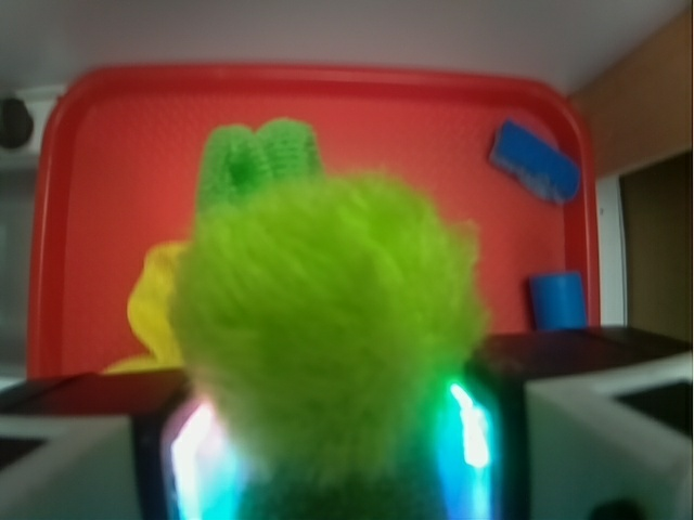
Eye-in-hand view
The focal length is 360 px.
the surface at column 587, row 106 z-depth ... 262 millimetres.
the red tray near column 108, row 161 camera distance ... 259 millimetres.
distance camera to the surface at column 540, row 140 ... 262 millimetres.
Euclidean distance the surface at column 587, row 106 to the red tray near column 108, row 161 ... 370 millimetres.
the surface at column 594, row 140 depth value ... 259 millimetres.
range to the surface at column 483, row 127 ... 275 millimetres.
